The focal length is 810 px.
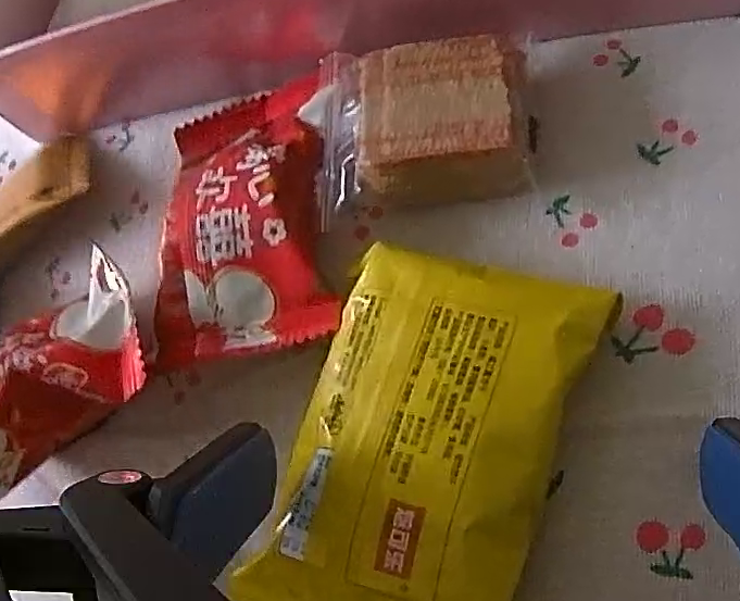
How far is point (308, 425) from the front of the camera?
0.17 meters

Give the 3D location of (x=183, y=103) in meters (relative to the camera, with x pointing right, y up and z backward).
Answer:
(-0.058, 0.059, -0.239)

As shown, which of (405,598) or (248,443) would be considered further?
(405,598)

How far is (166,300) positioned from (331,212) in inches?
1.80

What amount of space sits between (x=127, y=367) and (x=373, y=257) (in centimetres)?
6.3

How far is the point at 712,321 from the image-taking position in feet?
0.53

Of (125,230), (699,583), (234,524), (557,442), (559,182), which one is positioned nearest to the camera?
(234,524)

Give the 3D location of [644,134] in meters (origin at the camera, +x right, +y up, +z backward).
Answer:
(0.066, 0.040, -0.185)

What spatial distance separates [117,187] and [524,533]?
6.29 inches

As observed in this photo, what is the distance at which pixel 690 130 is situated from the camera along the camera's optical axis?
0.18 metres

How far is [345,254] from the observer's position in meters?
0.20

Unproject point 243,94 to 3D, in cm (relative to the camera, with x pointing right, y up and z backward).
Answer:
(-3.8, 6.0, -23.2)

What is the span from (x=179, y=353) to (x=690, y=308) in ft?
0.39

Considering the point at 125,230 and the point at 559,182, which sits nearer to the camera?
the point at 559,182

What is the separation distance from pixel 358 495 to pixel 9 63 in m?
0.17

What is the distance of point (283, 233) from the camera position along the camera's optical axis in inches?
7.31

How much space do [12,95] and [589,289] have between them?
18.7 cm

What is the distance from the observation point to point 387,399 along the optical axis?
0.531 feet

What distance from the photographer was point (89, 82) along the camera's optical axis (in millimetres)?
230

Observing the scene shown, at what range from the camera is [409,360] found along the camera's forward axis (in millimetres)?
164

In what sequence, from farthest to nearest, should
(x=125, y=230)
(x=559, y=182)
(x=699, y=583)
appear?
(x=125, y=230)
(x=559, y=182)
(x=699, y=583)

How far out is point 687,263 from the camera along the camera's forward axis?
16.9 cm

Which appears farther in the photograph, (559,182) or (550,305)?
(559,182)
